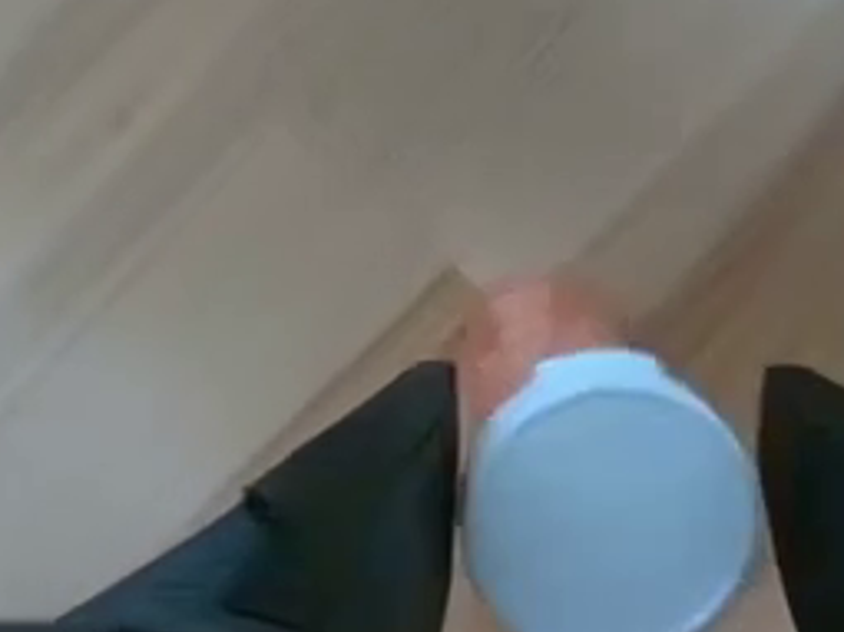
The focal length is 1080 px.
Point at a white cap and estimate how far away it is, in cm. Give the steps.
Location: (613, 484)
Endpoints: (494, 411), (715, 616)
Size in pixels = sqrt((715 - 494)**2 + (616 - 411)**2) = 301 px
Real size ~ 2.5 cm
Depth = focal length * real size / size in pixels = 1080 * 2.5 / 301 = 9.0 cm
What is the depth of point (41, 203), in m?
0.147
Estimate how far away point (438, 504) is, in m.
0.087
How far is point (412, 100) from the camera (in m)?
0.150
